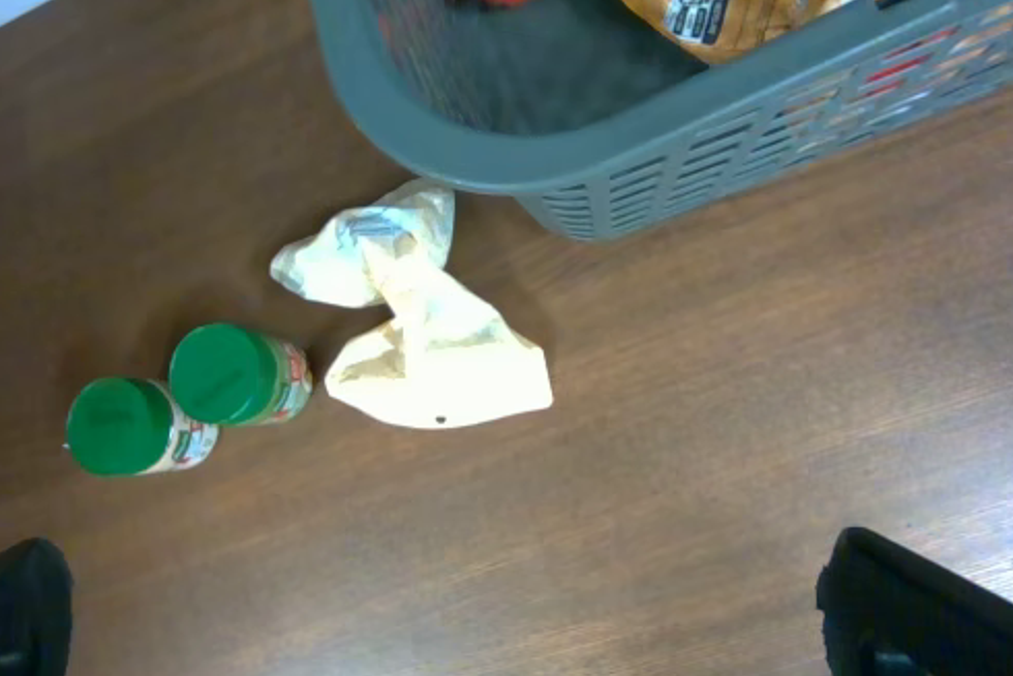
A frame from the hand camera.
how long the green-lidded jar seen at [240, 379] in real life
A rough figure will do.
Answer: That's around 4 inches.
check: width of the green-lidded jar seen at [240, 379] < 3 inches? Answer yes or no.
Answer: yes
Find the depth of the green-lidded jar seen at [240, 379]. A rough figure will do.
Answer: 17 inches or so.
